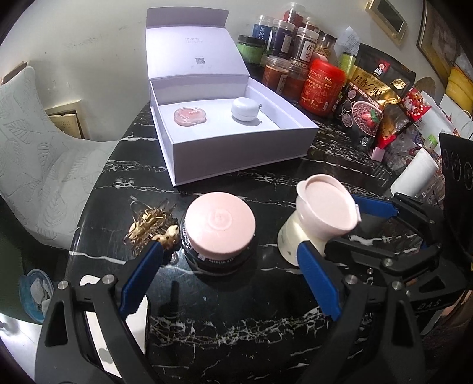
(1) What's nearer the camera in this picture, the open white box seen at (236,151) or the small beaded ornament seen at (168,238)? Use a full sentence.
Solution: In the depth comparison of the open white box seen at (236,151) and the small beaded ornament seen at (168,238), the closer one is the small beaded ornament.
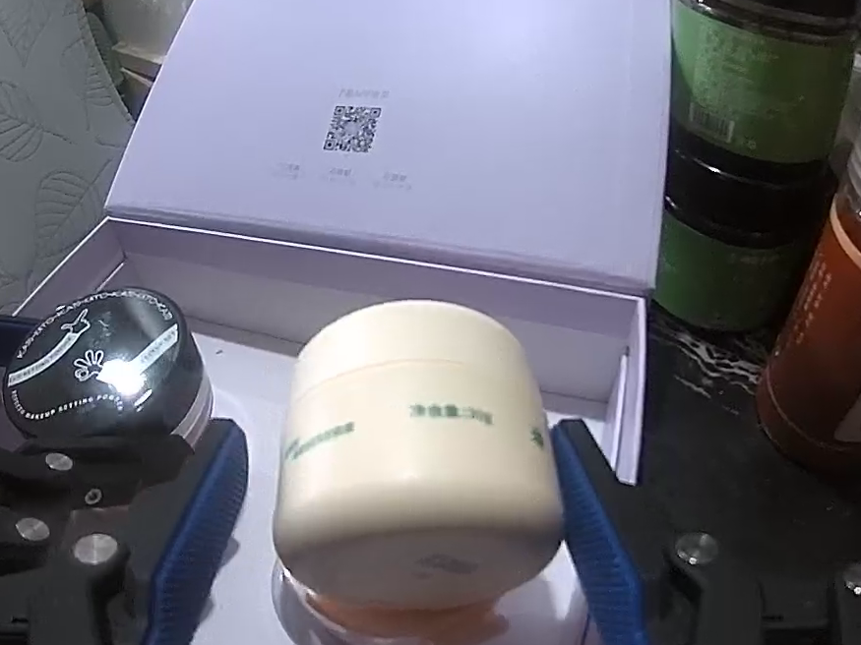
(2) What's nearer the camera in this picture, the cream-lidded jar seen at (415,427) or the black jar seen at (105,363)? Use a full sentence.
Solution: In the depth comparison of the cream-lidded jar seen at (415,427) and the black jar seen at (105,363), the closer one is the cream-lidded jar.
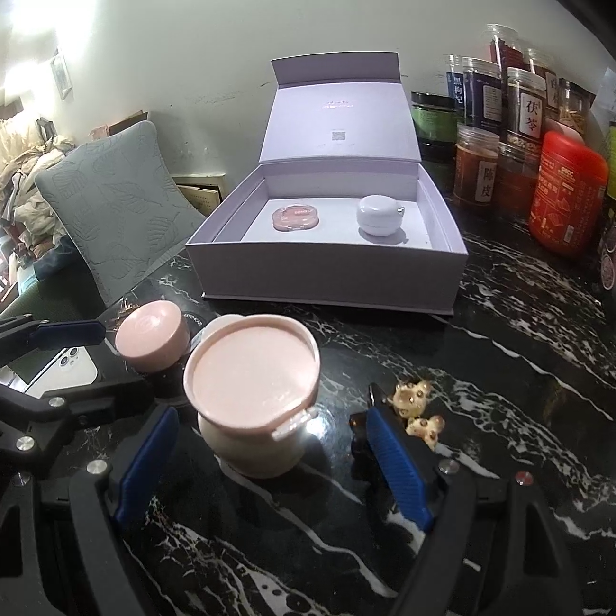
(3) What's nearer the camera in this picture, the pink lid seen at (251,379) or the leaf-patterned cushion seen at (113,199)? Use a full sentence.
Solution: In the depth comparison of the pink lid seen at (251,379) and the leaf-patterned cushion seen at (113,199), the closer one is the pink lid.
